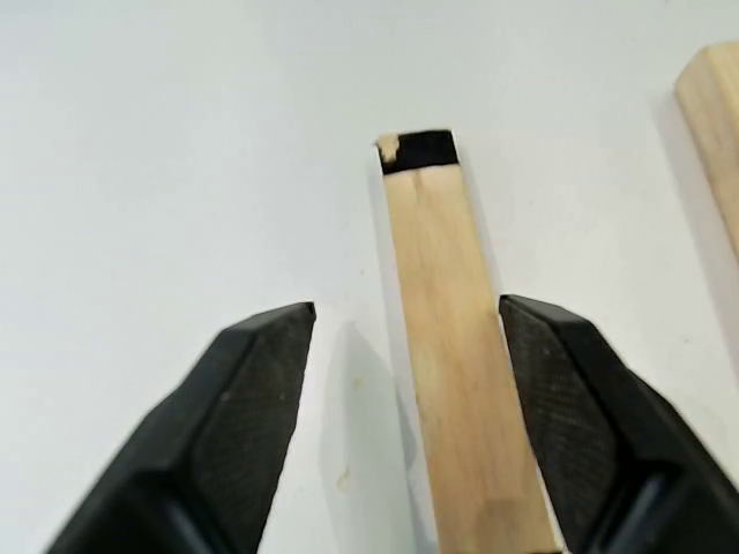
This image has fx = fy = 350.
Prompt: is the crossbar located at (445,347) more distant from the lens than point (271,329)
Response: Yes.

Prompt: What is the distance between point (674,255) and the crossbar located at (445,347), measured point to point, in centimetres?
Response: Straight line: 8.9 centimetres.

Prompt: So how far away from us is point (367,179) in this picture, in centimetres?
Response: Around 14.2 centimetres.

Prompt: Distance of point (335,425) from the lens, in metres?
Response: Around 0.113 metres.

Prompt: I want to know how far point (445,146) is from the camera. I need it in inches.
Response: I'd say 5.0 inches.

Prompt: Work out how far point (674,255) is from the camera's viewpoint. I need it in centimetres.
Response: Approximately 12.1 centimetres.

